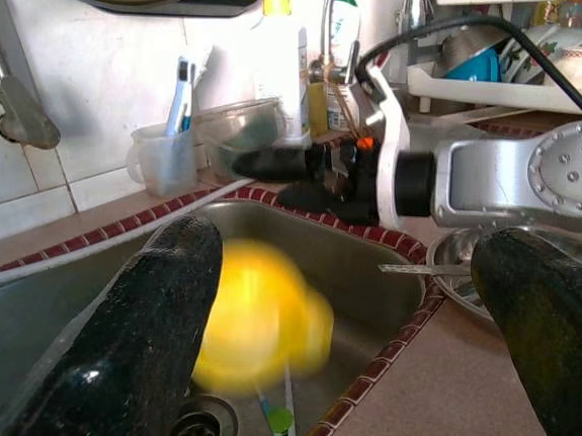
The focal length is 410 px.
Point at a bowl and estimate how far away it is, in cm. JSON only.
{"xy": [230, 131], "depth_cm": 50.5}
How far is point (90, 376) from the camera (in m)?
0.054
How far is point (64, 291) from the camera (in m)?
0.404
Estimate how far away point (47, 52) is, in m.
0.423
